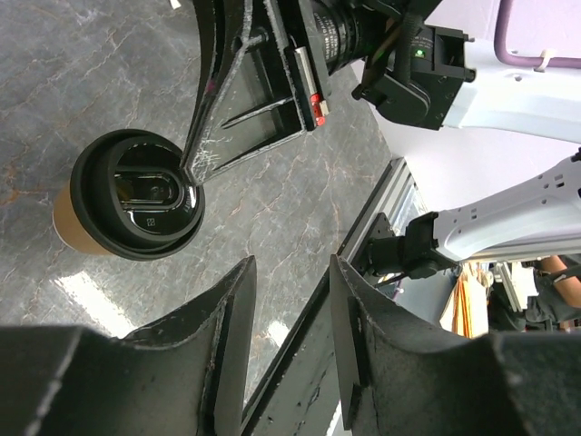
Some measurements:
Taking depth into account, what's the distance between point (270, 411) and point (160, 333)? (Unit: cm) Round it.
39 cm

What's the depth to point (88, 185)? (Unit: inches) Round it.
8 in

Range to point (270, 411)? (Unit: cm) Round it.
41 cm

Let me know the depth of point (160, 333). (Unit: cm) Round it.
7 cm

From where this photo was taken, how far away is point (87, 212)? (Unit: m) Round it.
0.20 m

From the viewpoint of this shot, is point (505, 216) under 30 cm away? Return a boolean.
False

